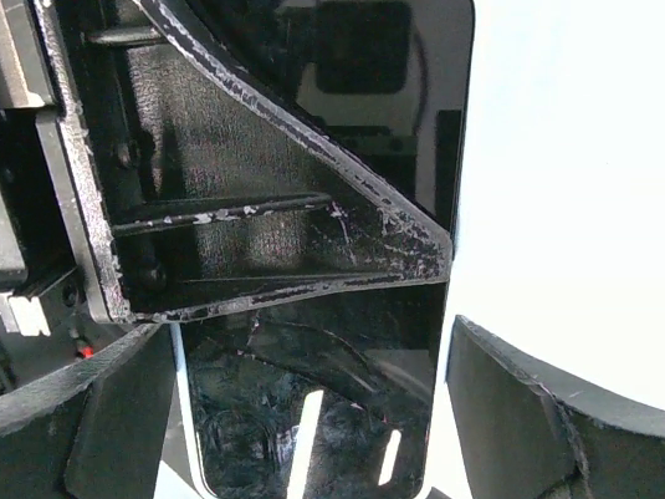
| pixel 332,485 distance from lens (mm) | 149 |
| distance from camera to pixel 431,264 (mm) | 115 |
| far object pixel 472,431 vs pixel 13,147 | pixel 472,431 |
| direct distance pixel 51,312–pixel 13,147 (mm) | 34 |
| pixel 195,204 z distance from camera (mm) | 110 |
| Euclidean pixel 195,204–pixel 431,264 (mm) | 56 |
